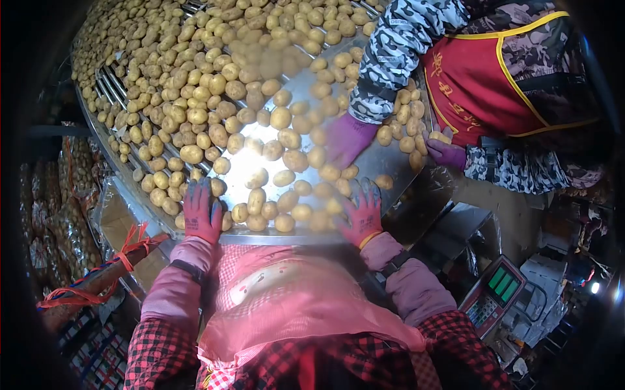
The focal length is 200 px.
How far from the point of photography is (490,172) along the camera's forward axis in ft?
1.19

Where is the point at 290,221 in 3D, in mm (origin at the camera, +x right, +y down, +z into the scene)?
(-80, 51, 485)

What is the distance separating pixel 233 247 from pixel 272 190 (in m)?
0.18

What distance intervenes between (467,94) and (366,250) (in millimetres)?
405

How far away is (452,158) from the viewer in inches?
16.61

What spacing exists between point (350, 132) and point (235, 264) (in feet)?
1.33

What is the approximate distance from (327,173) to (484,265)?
1254mm

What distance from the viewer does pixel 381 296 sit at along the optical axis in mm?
387

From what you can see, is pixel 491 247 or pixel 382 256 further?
pixel 491 247

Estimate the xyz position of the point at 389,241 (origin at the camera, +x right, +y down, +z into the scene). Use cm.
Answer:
(14.7, 9.2, 42.6)

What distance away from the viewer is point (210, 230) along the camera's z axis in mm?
399

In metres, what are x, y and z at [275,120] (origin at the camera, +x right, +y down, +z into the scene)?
(-0.111, -0.184, 0.422)

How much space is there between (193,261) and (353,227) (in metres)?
0.36

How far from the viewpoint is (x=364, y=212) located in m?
0.45

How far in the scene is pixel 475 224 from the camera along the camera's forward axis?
2.656 feet

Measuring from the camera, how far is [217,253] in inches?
16.94

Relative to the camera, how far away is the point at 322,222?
0.49m

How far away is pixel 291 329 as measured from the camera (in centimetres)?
14.0

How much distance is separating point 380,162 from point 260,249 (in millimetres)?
393

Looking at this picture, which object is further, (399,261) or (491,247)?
(491,247)
